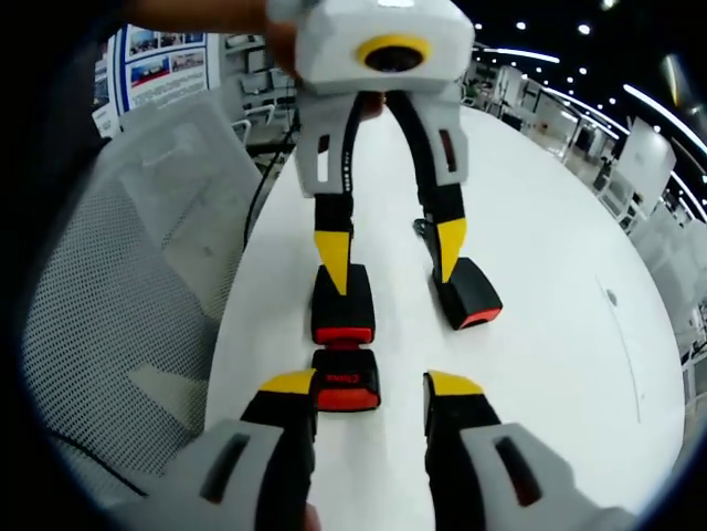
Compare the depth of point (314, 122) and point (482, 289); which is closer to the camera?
point (314, 122)
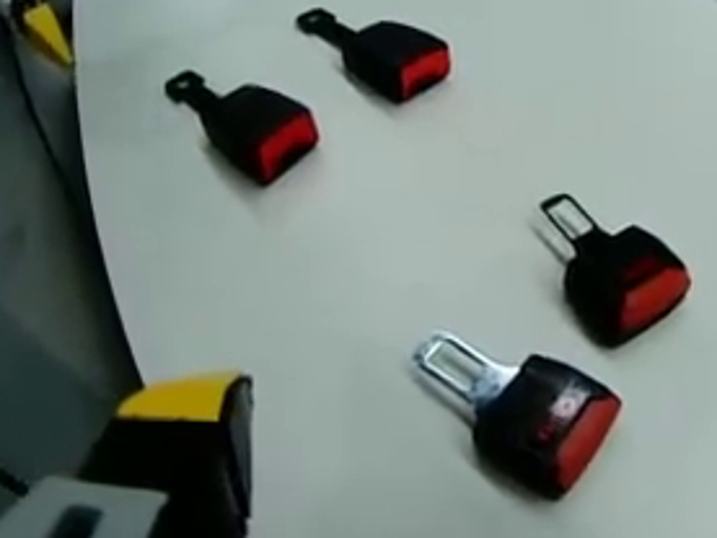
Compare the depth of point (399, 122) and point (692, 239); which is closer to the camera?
point (692, 239)
